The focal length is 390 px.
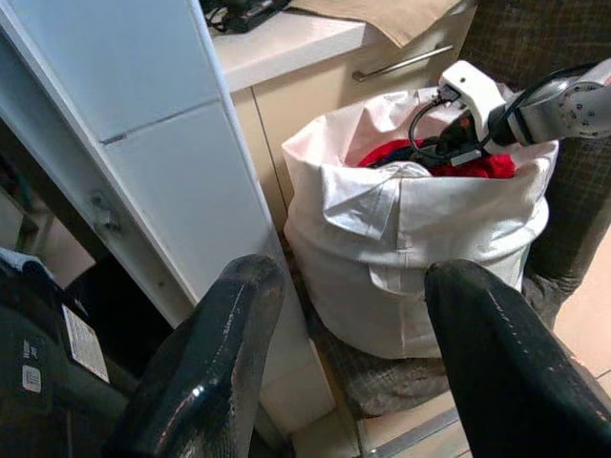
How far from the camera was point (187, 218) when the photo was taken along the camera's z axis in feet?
1.353

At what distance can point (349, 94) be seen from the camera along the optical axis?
662 millimetres

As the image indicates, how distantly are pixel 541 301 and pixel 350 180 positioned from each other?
0.399 m

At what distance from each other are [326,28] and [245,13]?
14.7 cm

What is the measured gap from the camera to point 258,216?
1.513ft

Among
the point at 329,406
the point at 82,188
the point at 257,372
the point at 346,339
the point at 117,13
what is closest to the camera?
the point at 257,372

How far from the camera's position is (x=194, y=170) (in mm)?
386

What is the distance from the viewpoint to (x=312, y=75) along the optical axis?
2.007 ft

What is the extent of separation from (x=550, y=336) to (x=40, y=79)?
34.6cm

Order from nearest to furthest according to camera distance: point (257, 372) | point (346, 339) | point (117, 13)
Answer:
point (257, 372), point (117, 13), point (346, 339)

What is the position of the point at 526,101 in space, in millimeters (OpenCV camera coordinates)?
(217, -130, 382)

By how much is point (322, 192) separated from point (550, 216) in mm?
380

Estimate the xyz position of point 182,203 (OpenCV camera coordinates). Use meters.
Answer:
(-0.130, -0.029, 0.400)

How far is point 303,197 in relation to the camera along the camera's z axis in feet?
1.581

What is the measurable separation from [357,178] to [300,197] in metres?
0.110

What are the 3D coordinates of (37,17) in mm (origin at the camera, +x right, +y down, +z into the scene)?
(-187, -148, 264)

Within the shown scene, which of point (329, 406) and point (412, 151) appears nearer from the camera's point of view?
point (412, 151)

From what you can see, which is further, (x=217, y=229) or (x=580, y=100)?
(x=217, y=229)

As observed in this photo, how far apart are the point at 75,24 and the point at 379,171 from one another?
0.937 ft

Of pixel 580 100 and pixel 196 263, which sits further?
pixel 196 263

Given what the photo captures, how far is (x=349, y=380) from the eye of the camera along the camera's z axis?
0.561 meters

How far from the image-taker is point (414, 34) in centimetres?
59.5

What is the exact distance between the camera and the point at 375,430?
82.9 cm
